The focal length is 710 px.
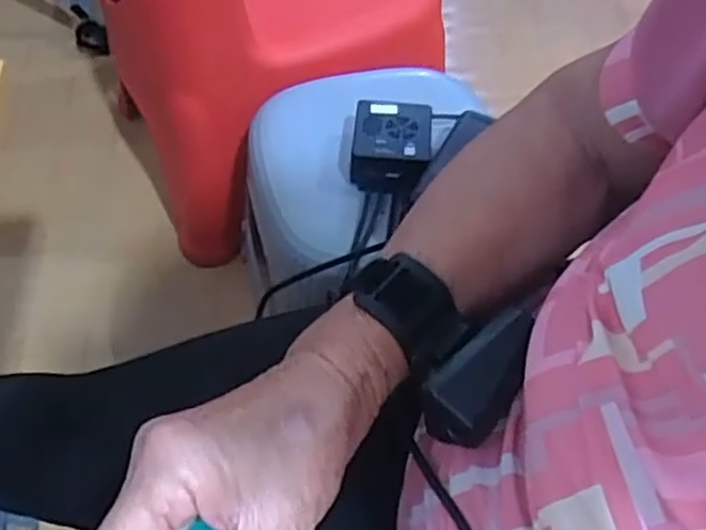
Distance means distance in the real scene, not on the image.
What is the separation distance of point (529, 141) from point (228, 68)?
0.489 m

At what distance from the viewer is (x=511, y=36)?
1.320m

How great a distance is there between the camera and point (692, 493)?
0.747 ft

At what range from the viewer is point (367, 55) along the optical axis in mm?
826

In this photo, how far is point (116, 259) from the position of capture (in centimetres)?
102.3

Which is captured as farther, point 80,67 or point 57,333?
point 80,67

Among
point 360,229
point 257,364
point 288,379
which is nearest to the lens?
point 288,379

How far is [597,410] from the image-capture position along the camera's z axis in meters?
0.259

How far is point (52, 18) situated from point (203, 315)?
708 mm

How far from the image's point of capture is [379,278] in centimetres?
34.0

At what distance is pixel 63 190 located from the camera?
108.6 centimetres

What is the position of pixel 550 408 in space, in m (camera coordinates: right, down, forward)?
(0.078, 0.057, 0.280)

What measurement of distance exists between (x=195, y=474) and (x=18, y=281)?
842 mm

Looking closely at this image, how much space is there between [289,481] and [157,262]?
0.776m

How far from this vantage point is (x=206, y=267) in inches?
39.64

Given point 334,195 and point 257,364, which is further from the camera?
point 334,195

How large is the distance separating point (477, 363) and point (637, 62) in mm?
153

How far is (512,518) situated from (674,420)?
0.093m

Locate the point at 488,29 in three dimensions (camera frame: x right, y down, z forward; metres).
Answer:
(0.259, -0.451, 1.357)

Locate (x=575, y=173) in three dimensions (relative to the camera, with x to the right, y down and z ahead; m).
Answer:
(0.113, -0.047, 0.362)

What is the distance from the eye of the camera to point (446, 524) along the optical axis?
0.333 metres

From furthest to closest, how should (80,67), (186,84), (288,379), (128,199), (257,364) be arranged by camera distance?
(80,67) → (128,199) → (186,84) → (257,364) → (288,379)

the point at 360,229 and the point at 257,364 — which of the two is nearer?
the point at 257,364
